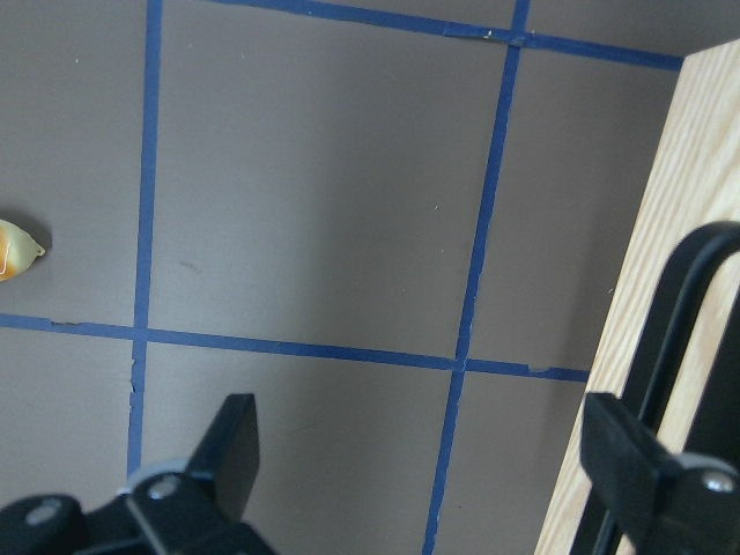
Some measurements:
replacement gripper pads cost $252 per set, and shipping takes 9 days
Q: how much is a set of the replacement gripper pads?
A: $252 per set
Q: From where this photo was taken, how far away is the spot at (341, 359)? Round it. Reply in plain English.
A: Maybe 41 centimetres.
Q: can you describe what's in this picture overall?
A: a grey surface is marked off into a grid with strips of blue tape, and two dark gripper fingers poke in at the bottom. on the right there's a light wooden piece with a black bar and a black panel on it. a small yellowish, rounded object is partly visible at the left edge.
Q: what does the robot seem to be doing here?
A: maybe reaching for the black bar, though it's hard to be sure
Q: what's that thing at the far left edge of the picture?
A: it's a small, rounded, pale yellow and orange object with a little pointed tip, partly cut off by the frame.
Q: Nearer to camera: the spot at (723, 261), or the spot at (102, 422)? Reply in plain English.
A: It's the spot at (723, 261).
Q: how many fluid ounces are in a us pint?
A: there are 16 us fluid ounces in a us pint.
Q: Is the point at (682, 301) farther from the camera than the spot at (348, 88)? Write 1 for yes and 0 for no.
A: 0
